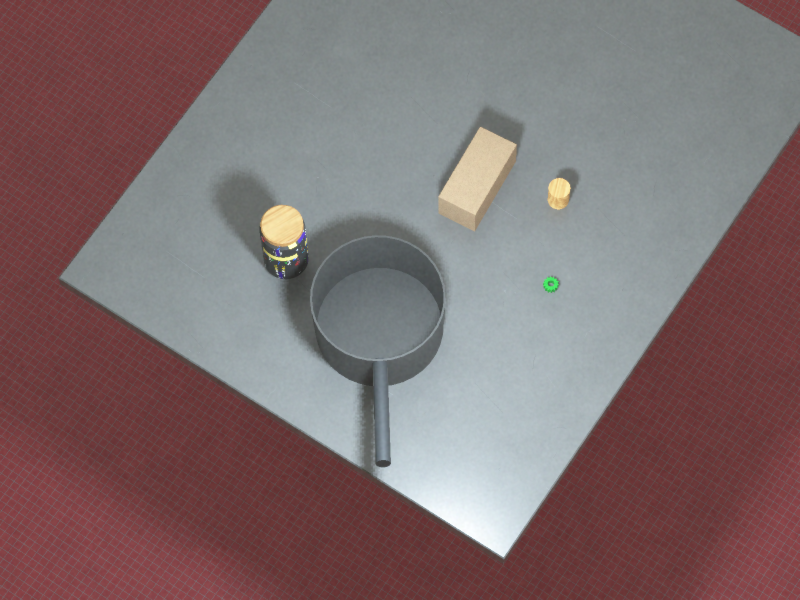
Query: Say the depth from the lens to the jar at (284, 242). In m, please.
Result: 4.27 meters
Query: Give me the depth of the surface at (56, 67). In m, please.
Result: 5.37 meters
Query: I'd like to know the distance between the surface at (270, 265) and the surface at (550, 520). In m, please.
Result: 0.92 meters
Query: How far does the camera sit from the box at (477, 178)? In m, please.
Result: 4.38 meters
